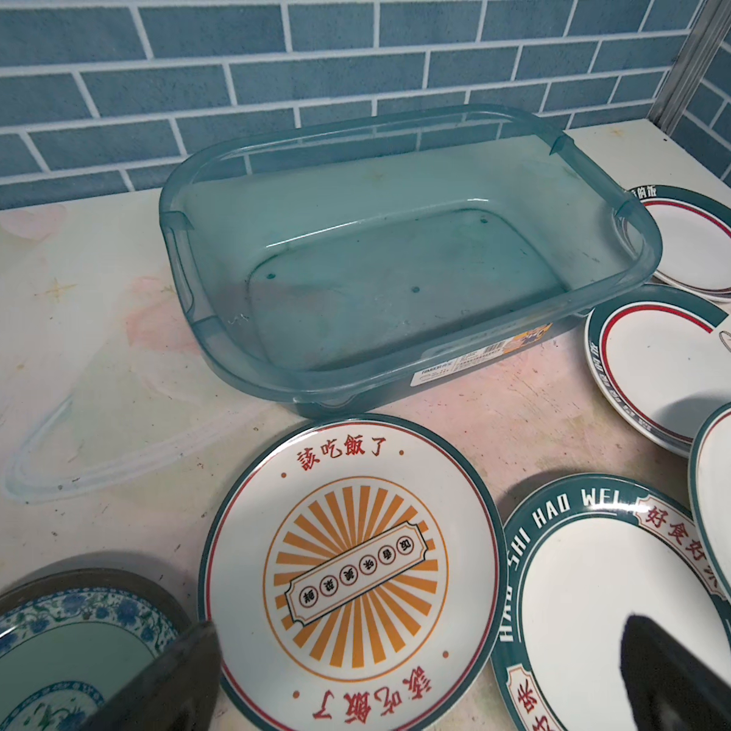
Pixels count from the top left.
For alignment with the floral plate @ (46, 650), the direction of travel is left.
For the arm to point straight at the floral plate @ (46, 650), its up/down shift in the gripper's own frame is 13.1 centimetres down.
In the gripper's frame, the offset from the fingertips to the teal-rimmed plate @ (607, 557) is 12.8 centimetres to the right, 13.4 centimetres down and 14.0 centimetres forward.
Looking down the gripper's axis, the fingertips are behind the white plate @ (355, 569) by 12.2 centimetres.
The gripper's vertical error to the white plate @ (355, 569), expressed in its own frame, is 12.3 centimetres down.
